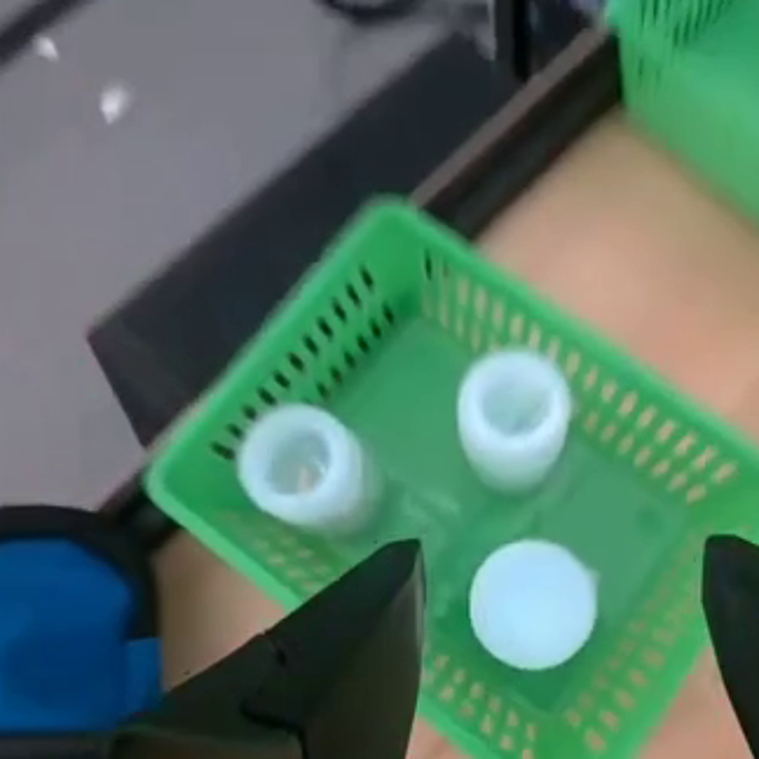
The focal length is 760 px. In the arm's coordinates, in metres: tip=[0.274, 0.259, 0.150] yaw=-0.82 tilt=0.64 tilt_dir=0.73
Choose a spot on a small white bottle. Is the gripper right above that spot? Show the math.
Small white bottle: at (514, 394)
Where the gripper would land: (533, 602)
Error right in the picture ≈ -0.004 m
Error up in the picture ≈ 0.057 m
Picture right, in the arm's axes = (cos(yaw), sin(yaw)) = (cos(-0.82), sin(-0.82)) = (0.682, -0.731)
Picture up, in the arm's axes = (-sin(yaw), cos(yaw)) = (0.731, 0.682)
Move = error right * picture right + error up * picture up = -0.004 * (0.682, -0.731) + 0.057 * (0.731, 0.682) = (0.039, 0.042) m
Target = tip + move = (0.274, 0.259) + (0.039, 0.042) = (0.313, 0.301) m
Length of the move = sqrt(0.039^2 + 0.042^2) = 0.057 m
Lined up (within 0.02 m)? 0.057 >= 0.02, so no
